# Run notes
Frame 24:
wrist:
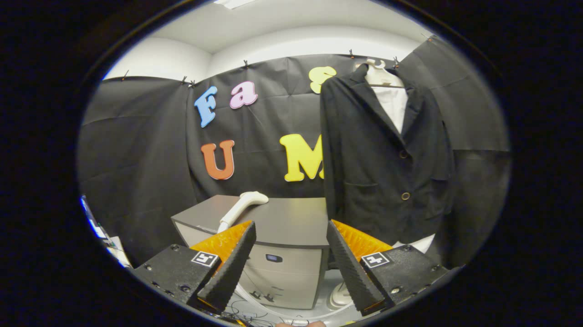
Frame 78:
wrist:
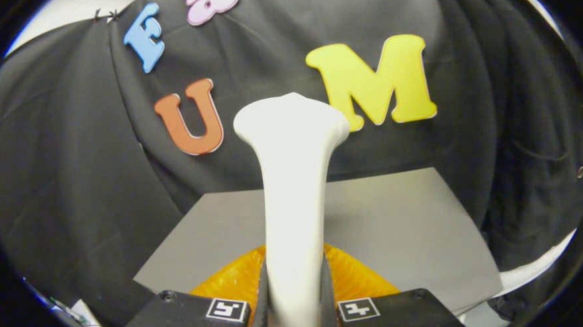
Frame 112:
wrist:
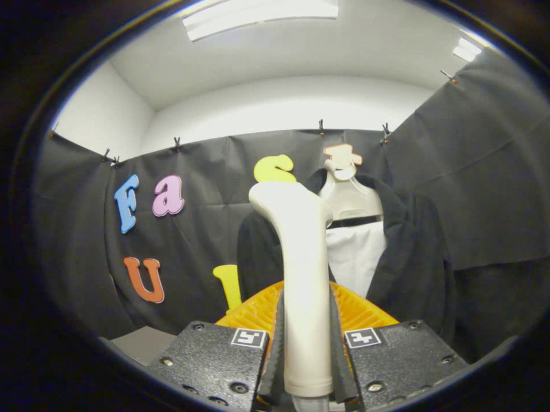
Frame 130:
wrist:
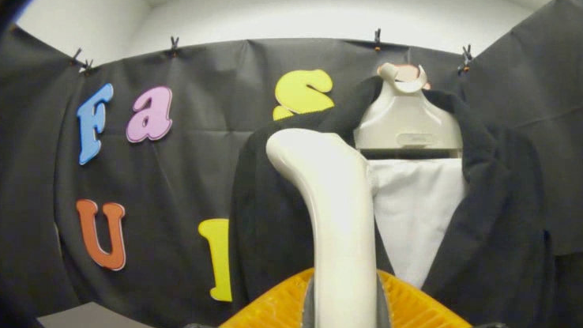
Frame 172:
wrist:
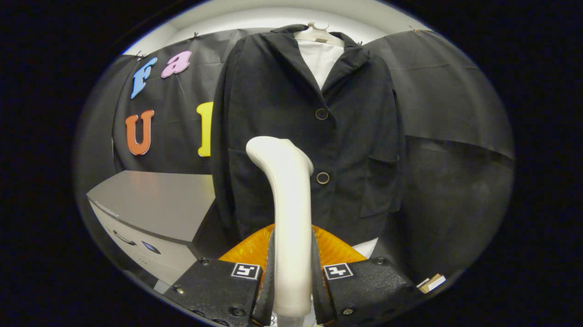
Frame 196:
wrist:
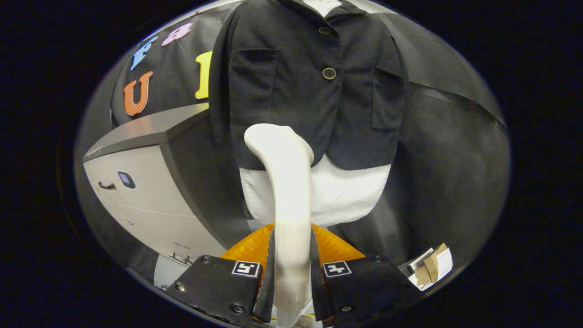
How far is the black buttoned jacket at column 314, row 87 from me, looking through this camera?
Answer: ~19.8 centimeters.
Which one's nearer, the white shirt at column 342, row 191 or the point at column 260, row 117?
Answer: The point at column 260, row 117.
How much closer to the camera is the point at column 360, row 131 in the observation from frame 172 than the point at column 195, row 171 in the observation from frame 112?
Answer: 59.1 centimeters.
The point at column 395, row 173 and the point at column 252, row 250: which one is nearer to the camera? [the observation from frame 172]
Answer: The point at column 252, row 250.
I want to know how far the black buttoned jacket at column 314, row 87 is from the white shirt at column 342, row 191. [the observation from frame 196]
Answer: ~24.4 centimeters.
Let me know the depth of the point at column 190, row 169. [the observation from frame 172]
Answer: ~66.2 centimeters.
